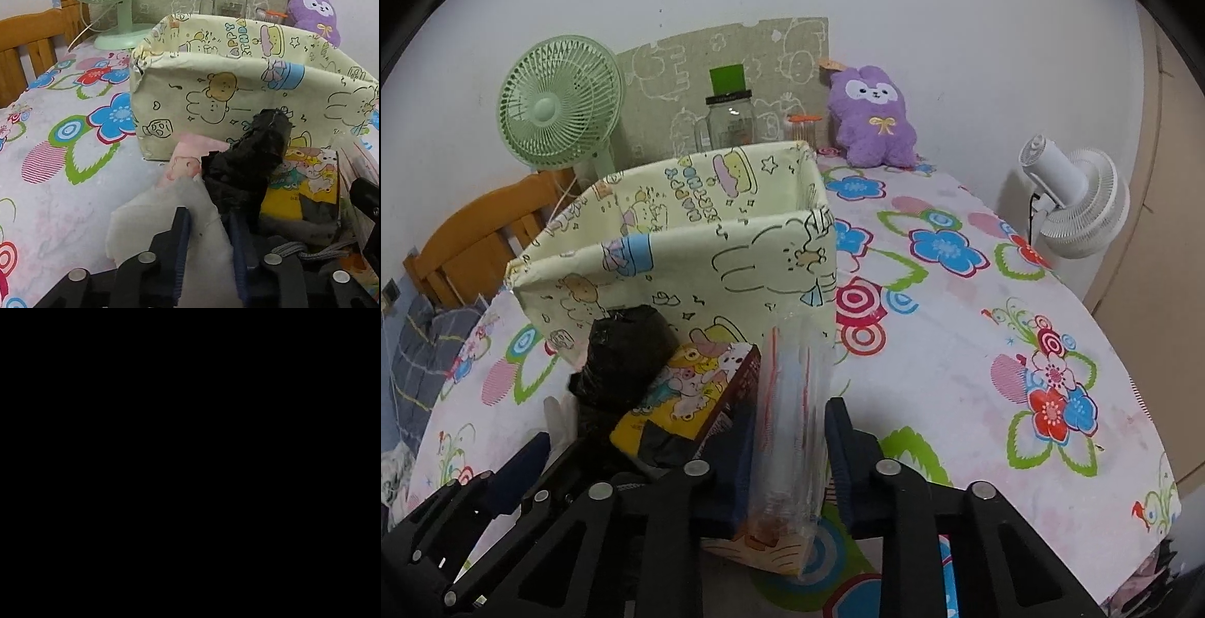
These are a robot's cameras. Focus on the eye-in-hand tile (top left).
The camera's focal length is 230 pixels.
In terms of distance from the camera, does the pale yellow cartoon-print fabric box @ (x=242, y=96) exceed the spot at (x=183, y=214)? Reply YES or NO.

YES

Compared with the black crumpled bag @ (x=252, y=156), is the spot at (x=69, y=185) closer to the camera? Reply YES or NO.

NO

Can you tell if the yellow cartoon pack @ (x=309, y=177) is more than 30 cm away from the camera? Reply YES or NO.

NO

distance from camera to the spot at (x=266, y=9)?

52 cm

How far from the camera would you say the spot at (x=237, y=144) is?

14 cm

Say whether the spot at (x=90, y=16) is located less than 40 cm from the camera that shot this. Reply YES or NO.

NO

